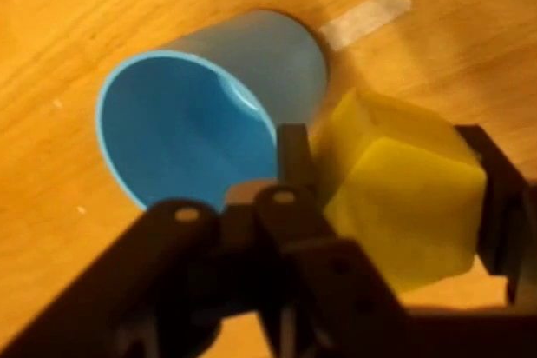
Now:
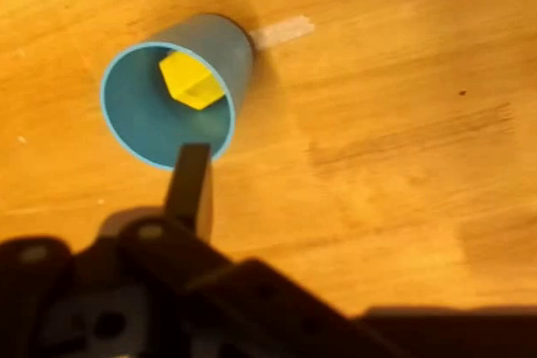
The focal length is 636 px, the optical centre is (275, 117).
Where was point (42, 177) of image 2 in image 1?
hidden
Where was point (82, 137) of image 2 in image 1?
hidden
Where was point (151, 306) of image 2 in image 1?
on the gripper
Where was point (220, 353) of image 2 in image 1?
on the gripper
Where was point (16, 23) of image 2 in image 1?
[43, 68]
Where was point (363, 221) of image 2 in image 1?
out of view
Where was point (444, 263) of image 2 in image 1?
out of view
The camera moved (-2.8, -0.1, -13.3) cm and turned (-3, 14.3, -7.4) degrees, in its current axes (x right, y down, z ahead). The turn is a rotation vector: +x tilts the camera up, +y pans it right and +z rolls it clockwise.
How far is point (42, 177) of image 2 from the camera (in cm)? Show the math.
In image 1: hidden, so can't triangulate
Depth by eye ≈ 51.0 cm
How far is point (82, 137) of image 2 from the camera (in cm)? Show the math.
In image 1: hidden, so can't triangulate
Depth by eye ≈ 48.2 cm
